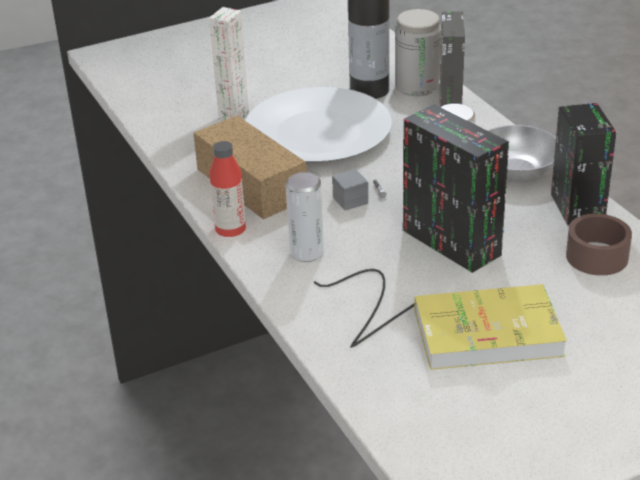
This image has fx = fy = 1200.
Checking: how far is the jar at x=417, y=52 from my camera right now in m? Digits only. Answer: 2.20
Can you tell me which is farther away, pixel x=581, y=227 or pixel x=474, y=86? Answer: pixel x=474, y=86
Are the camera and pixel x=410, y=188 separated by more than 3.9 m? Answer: no
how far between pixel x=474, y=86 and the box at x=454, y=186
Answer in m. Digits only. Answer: 2.48
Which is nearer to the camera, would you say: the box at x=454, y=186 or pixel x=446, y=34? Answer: box at x=454, y=186
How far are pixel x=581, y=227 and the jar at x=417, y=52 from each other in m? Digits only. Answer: 0.53
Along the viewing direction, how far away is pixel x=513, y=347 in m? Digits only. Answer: 1.63
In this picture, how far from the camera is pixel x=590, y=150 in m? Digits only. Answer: 1.82
